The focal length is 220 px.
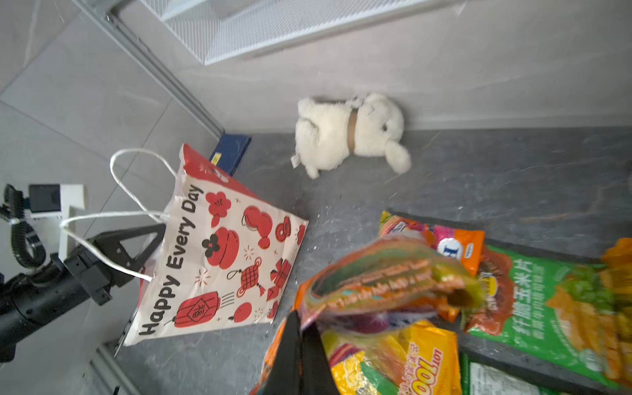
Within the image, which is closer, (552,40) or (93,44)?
(552,40)

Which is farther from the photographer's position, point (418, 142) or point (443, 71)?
point (418, 142)

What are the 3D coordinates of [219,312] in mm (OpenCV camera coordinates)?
(-131, 169, 348)

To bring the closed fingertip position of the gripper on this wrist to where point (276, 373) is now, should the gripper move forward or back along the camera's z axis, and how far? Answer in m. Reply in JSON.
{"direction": "back", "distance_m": 0.032}

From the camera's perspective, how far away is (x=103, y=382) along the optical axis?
0.57m

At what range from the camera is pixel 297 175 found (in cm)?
58.4

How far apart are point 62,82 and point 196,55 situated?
0.39 metres

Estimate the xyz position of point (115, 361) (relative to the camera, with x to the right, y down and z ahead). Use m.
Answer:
(-0.498, 0.407, 0.585)

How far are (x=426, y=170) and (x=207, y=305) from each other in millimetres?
456

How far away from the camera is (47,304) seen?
0.832 ft

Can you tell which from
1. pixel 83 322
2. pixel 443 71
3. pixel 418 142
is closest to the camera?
pixel 443 71

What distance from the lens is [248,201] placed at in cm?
35.3

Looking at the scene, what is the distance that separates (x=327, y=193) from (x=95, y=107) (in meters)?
0.64

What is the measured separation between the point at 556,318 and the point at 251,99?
28.82 inches

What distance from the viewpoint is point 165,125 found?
0.72 metres

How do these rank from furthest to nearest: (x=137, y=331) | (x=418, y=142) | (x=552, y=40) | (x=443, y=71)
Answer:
(x=418, y=142), (x=443, y=71), (x=552, y=40), (x=137, y=331)

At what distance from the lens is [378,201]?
46.0cm

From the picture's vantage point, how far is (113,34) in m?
0.58

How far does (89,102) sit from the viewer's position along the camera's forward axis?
1.846 feet

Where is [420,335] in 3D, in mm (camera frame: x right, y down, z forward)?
(159, 173, 296)

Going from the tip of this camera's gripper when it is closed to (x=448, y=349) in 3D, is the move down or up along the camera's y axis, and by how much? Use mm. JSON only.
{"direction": "down", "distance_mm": 133}

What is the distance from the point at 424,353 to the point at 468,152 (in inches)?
13.55

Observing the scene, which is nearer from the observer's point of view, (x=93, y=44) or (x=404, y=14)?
(x=404, y=14)

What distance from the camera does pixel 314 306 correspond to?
0.272ft

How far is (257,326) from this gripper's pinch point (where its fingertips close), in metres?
0.43

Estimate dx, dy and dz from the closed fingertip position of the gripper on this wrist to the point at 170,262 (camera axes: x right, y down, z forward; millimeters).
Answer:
(-164, 26, 182)

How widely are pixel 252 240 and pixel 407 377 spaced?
280mm
